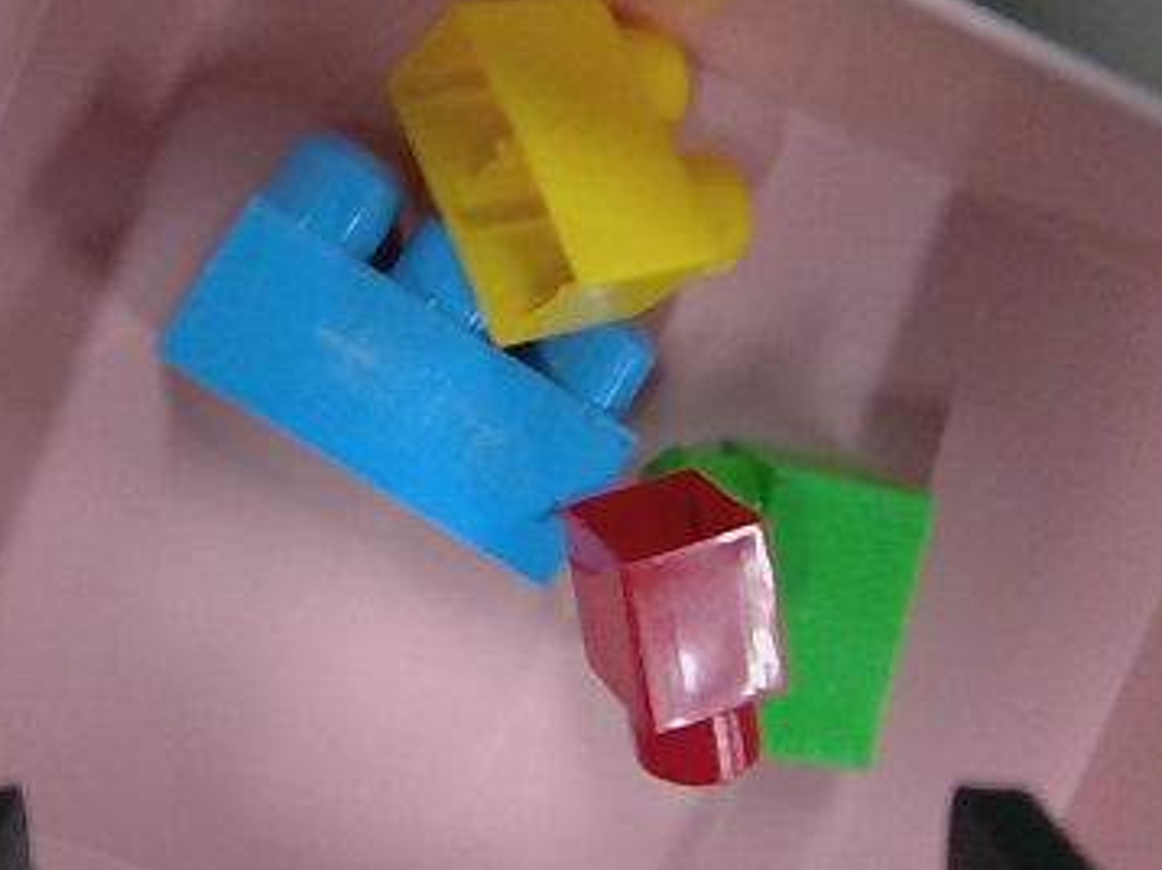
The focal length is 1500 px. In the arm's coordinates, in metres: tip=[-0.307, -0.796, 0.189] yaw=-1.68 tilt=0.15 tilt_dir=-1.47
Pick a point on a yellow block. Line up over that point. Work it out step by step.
Yellow block: pixel (537, 105)
Where the gripper would land: (330, 457)
Gap right in the picture ≈ 0.037 m
Gap up in the picture ≈ 0.076 m
Picture right, in the arm's axes = (cos(yaw), sin(yaw)) = (cos(-1.68), sin(-1.68)) = (-0.109, -0.994)
Picture up, in the arm's axes = (-sin(yaw), cos(yaw)) = (0.994, -0.109)
Move = gap right * picture right + gap up * picture up = 0.037 * (-0.109, -0.994) + 0.076 * (0.994, -0.109) = (0.072, -0.045) m
Goal = tip + move = (-0.307, -0.796) + (0.072, -0.045) = (-0.235, -0.841) m
Length of the move = sqrt(0.072^2 + (-0.045)^2) = 0.085 m
Lined up to begin with (within 0.02 m)? 0.085 >= 0.02, so no
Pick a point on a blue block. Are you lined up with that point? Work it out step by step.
Blue block: pixel (368, 365)
Where the gripper would land: (330, 457)
Gap right in the picture ≈ 0.005 m
Gap up in the picture ≈ 0.026 m
Picture right, in the arm's axes = (cos(yaw), sin(yaw)) = (cos(-1.68), sin(-1.68)) = (-0.109, -0.994)
Picture up, in the arm's axes = (-sin(yaw), cos(yaw)) = (0.994, -0.109)
Move = gap right * picture right + gap up * picture up = 0.005 * (-0.109, -0.994) + 0.026 * (0.994, -0.109) = (0.025, -0.008) m
Goal = tip + move = (-0.307, -0.796) + (0.025, -0.008) = (-0.282, -0.804) m
Length of the move = sqrt(0.025^2 + (-0.008)^2) = 0.026 m
Lined up (within 0.02 m)? 0.026 >= 0.02, so no
